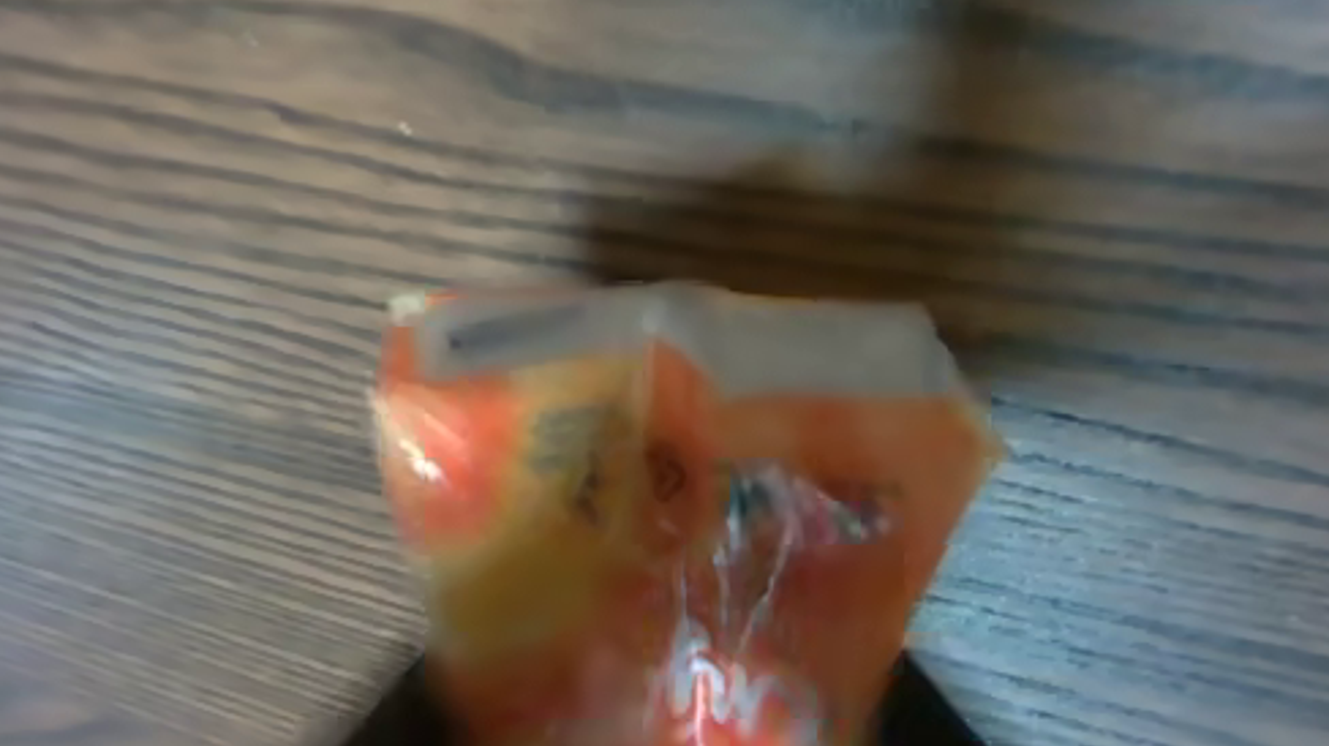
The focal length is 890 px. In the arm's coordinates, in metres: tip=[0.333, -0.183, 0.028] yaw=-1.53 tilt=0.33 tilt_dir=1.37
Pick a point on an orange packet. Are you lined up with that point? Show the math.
Orange packet: at (684, 526)
Where the gripper would land: (714, 496)
Error right in the image ≈ 0.008 m, ignoring height (the point only appears left of the landing spot because of the viewpoint)
Error up in the image ≈ 0.025 m, ignoring height (the point only appears below the landing spot because of the viewpoint)
Image right, in the arm's axes = (cos(yaw), sin(yaw)) = (cos(-1.53), sin(-1.53)) = (0.041, -0.999)
Image up, in the arm's axes = (-sin(yaw), cos(yaw)) = (0.999, 0.041)
Move = error right × image right + error up × image up = 0.008 × (0.041, -0.999) + 0.025 × (0.999, 0.041) = (0.025, -0.007) m
Target = tip + move = (0.333, -0.183) + (0.025, -0.007) = (0.358, -0.190) m
Distance to move = √(0.025² + (-0.007)²) = 0.026 m
Lined up (within 0.02 m)? 0.026 ≥ 0.02, so no
